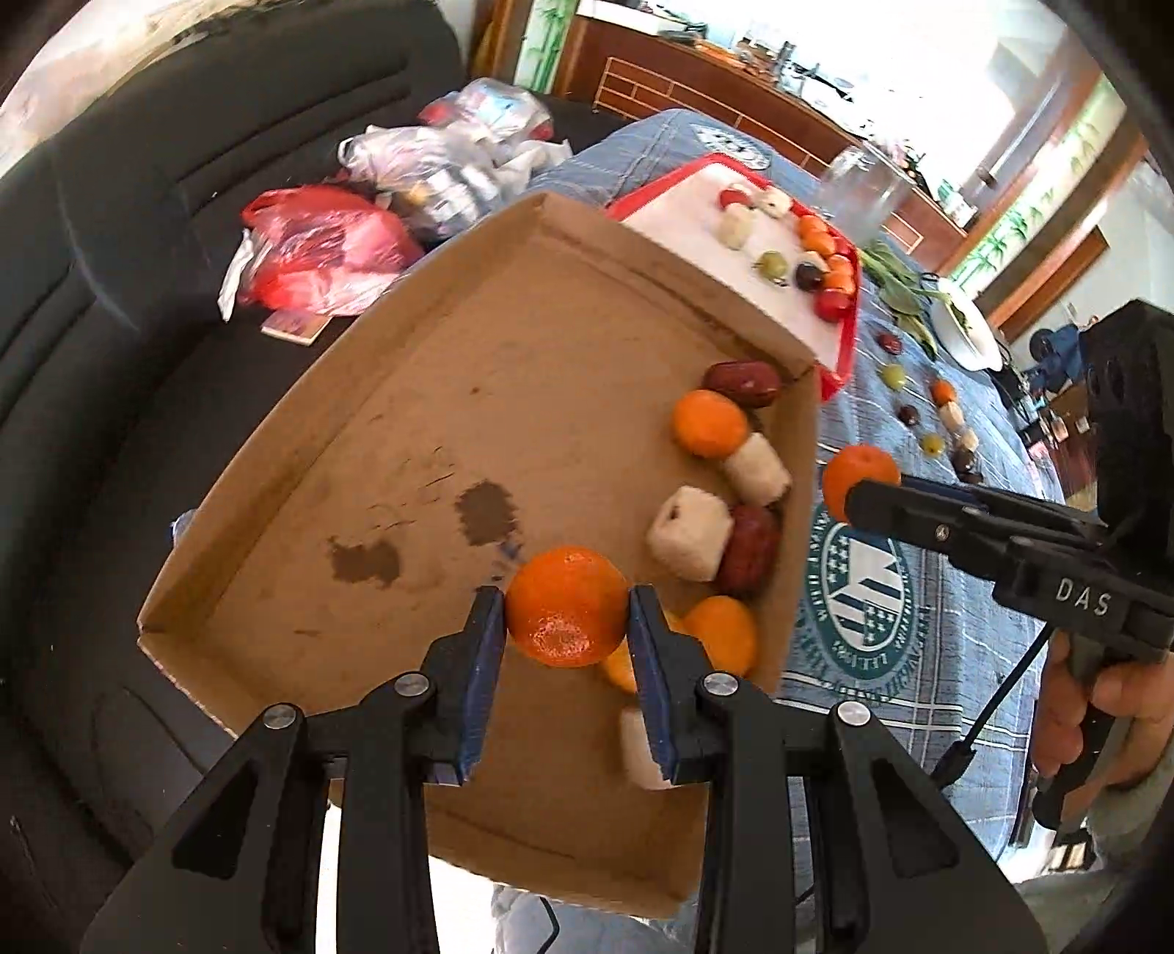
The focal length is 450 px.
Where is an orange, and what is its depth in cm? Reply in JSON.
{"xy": [567, 606], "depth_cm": 10.8}
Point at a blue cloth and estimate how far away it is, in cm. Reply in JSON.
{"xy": [918, 661], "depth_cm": 21.8}
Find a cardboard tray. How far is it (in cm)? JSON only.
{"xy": [412, 412], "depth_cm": 18.6}
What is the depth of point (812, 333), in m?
0.32
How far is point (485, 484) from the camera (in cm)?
18.2
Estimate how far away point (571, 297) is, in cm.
24.6
